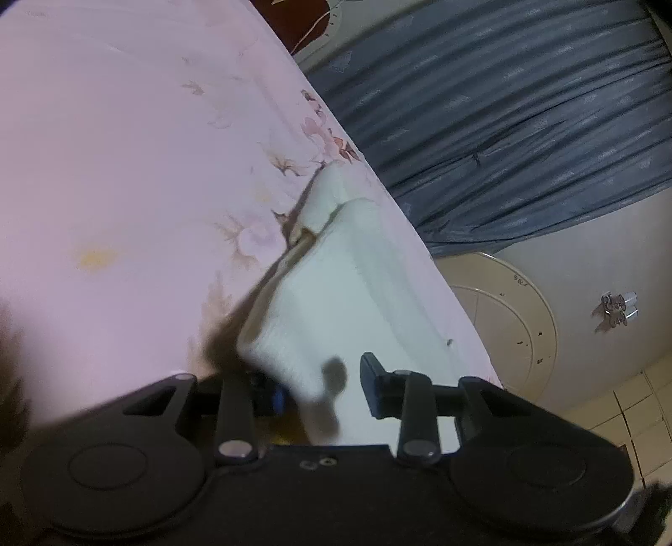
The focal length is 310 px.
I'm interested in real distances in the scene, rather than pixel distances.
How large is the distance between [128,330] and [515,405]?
0.125 m

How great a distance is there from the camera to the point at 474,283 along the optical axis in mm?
1706

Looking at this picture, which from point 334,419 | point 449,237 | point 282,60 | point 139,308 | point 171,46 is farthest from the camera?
point 449,237

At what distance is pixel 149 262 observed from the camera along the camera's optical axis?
106 mm

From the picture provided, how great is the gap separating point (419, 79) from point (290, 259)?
58.74 inches

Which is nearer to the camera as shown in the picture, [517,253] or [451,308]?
[451,308]

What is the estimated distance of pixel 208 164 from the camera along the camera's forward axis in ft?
0.524

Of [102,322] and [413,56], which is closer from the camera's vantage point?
[102,322]

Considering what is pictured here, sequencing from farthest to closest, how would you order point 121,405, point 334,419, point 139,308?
point 334,419
point 139,308
point 121,405

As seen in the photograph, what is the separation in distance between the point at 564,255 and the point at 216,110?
200.5cm

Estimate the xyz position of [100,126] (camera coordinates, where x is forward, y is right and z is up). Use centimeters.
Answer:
(10.2, -10.6, 7.4)

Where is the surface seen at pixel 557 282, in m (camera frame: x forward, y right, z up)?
(1.587, 1.451, 0.016)

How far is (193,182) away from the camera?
14.4 cm

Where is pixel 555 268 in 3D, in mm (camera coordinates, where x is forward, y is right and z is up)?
(1547, 1396, 106)

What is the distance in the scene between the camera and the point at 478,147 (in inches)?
51.53

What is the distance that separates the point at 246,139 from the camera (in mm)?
203

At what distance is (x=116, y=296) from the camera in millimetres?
89

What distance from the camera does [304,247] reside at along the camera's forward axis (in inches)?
7.39

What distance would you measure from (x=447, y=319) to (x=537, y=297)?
1.632 metres

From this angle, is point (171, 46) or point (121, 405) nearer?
point (121, 405)

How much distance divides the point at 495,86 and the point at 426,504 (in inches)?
66.21

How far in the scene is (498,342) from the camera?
1.863 meters

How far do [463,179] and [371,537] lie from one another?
5.492ft
